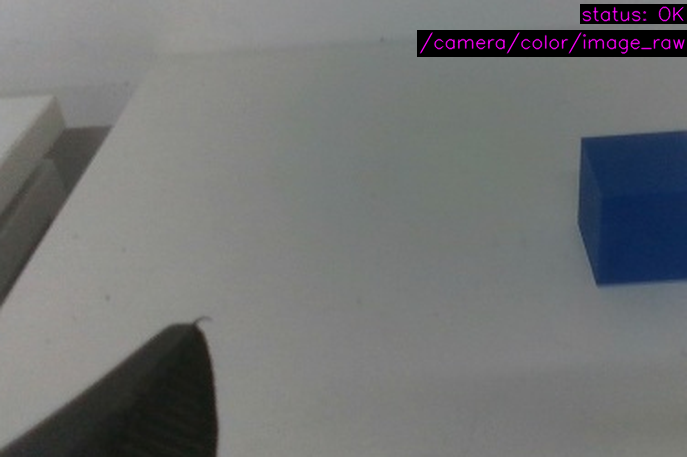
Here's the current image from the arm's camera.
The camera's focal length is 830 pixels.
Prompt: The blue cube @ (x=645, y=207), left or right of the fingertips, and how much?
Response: 0.08 m to the right.

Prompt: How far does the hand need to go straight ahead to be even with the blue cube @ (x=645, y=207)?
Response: 0.22 m.

